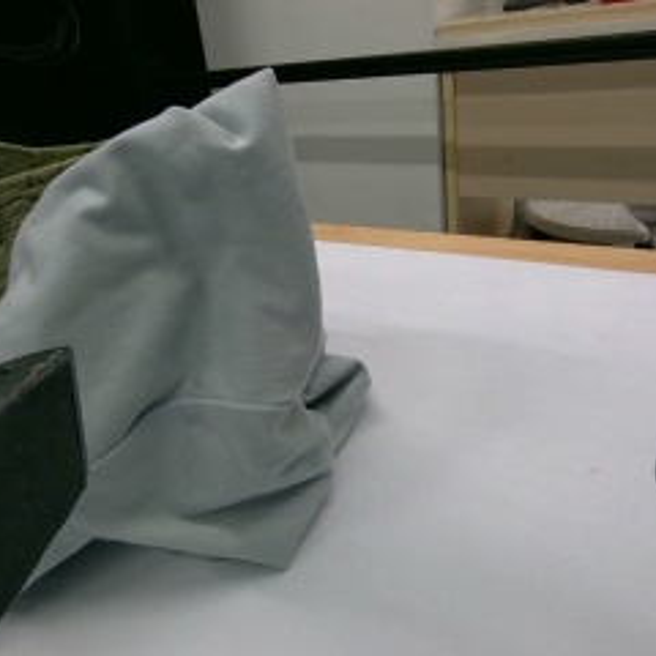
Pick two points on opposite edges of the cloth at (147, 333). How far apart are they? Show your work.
Actual size ≈ 16.6 cm
Opposite edges: (90, 153), (219, 556)
Size in the image = √((219 - 90)² + (556 - 153)²) = 423 px
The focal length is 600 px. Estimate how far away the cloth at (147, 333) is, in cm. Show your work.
Distance from the camera = focal length × actual size / size in the image = 600 × 16.6 / 423 = 23.5 cm
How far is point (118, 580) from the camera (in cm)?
24.3
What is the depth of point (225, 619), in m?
0.222
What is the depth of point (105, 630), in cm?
22.3
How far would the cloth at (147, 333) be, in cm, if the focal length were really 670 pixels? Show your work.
Distance from the camera = focal length × actual size / size in the image = 670 × 16.6 / 423 = 26.3 cm
